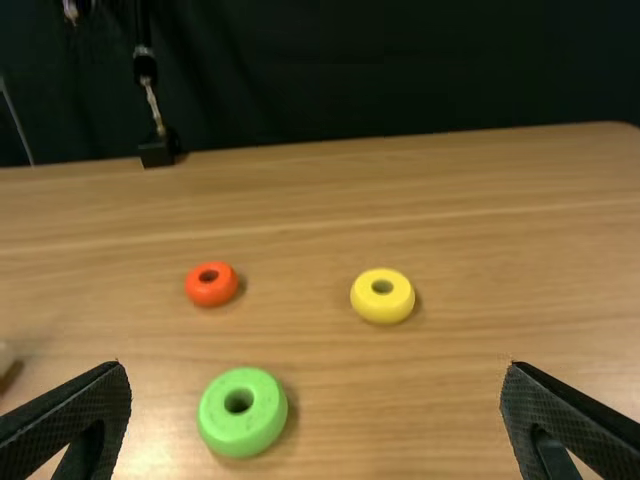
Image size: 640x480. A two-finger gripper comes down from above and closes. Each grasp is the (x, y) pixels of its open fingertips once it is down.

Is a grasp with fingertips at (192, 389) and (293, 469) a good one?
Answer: Yes

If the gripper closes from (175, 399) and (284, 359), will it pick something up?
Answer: No

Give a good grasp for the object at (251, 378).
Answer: [[183, 446], [302, 394]]

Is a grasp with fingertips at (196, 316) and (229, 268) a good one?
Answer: Yes

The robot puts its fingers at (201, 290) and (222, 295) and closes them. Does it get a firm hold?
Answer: No

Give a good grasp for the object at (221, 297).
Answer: [[175, 302], [250, 279]]

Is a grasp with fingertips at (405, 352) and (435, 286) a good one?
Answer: No

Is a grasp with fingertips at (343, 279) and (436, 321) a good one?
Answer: Yes

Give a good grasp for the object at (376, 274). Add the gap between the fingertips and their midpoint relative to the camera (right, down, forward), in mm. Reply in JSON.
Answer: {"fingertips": [[337, 301], [427, 306]], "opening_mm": 69, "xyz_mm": [53, 48, 303]}

